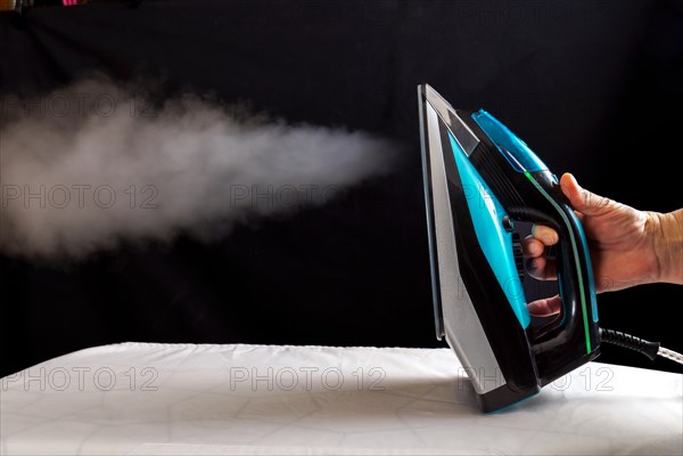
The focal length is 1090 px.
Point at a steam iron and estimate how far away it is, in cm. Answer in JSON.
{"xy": [493, 255], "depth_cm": 89.9}
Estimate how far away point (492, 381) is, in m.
0.90
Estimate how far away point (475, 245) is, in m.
0.91
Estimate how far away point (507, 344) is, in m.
0.90
